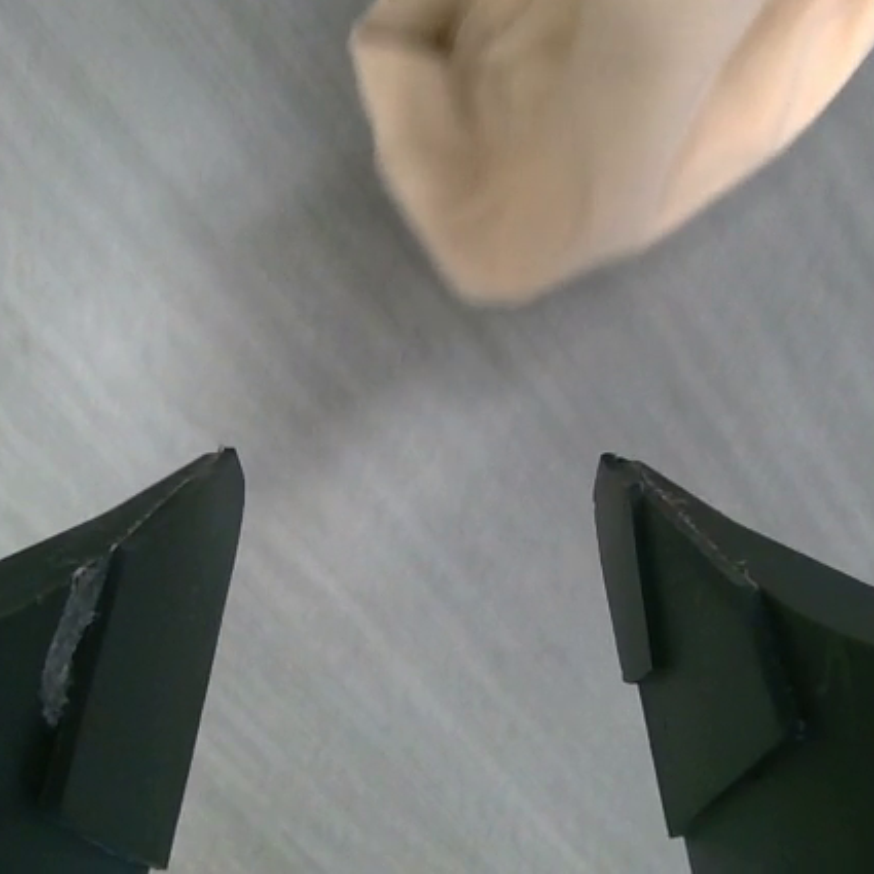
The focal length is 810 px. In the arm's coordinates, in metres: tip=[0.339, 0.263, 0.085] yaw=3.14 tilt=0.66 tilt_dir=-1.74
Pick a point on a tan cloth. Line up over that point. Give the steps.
Tan cloth: pixel (585, 56)
Spot straight below the gripper: (392, 388)
Offset right in the picture: about 0.027 m
Offset up in the picture: about 0.073 m
Picture right, in the arm's axes = (cos(yaw), sin(yaw)) = (cos(3.14), sin(3.14)) = (-1.000, 0.002)
Picture up, in the arm's axes = (-sin(yaw), cos(yaw)) = (-0.002, -1.000)
Move = offset right * picture right + offset up * picture up = 0.027 * (-1.000, 0.002) + 0.073 * (-0.002, -1.000) = (-0.027, -0.073) m
New position = tip + move = (0.339, 0.263) + (-0.027, -0.073) = (0.312, 0.190) m
Distance to move = sqrt((-0.027)^2 + (-0.073)^2) = 0.078 m
Lined up already (within 0.02 m)? 0.078 >= 0.02, so no
